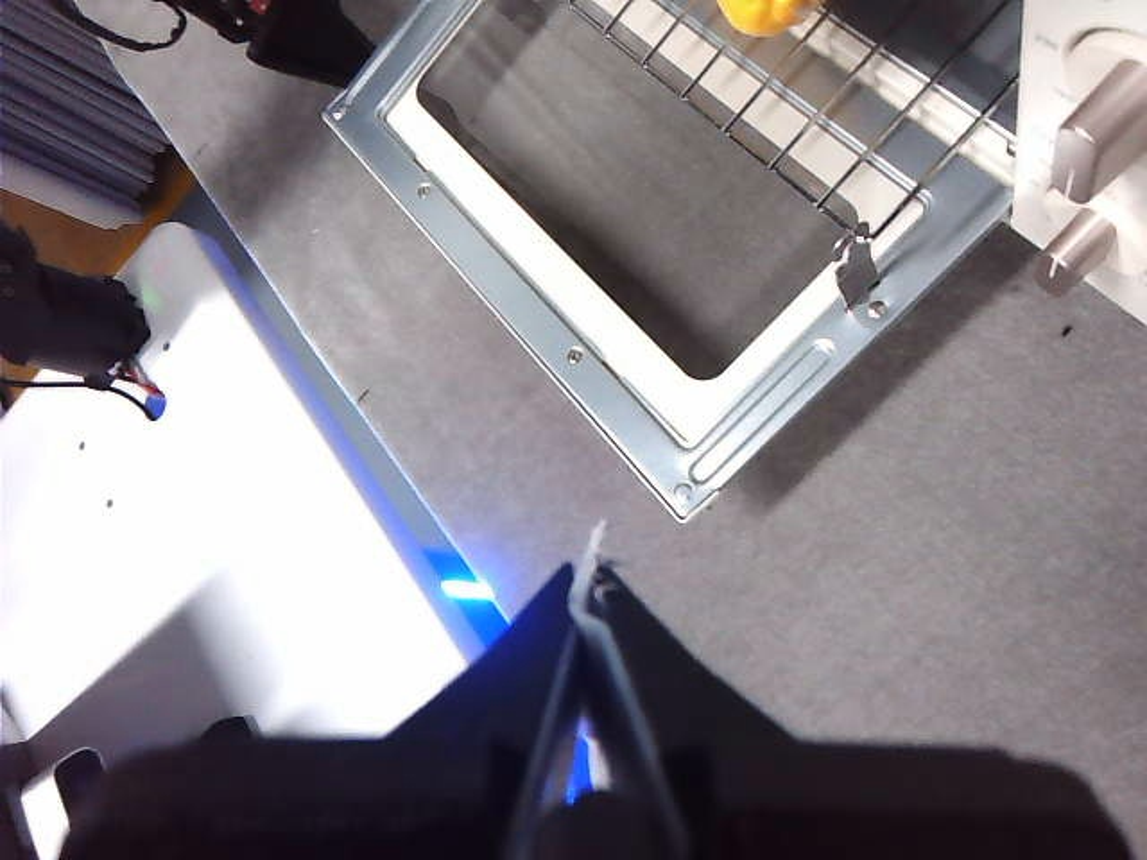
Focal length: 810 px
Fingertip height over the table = 217 millimetres
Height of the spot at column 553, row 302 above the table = 31 millimetres
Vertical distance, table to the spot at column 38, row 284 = 73 millimetres
